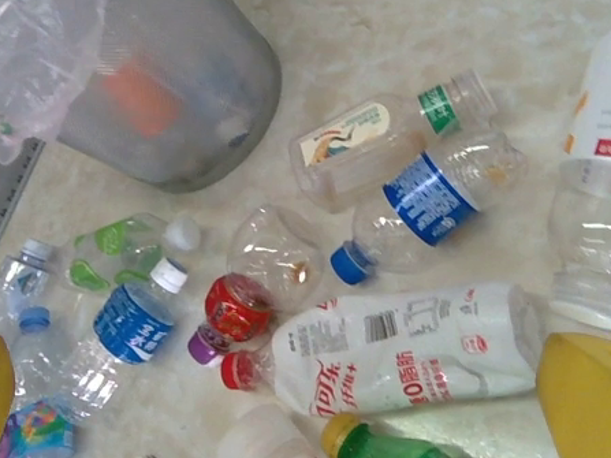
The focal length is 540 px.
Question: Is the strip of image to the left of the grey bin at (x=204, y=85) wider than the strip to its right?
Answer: no

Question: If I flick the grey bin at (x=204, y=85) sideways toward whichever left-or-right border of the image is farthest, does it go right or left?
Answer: right

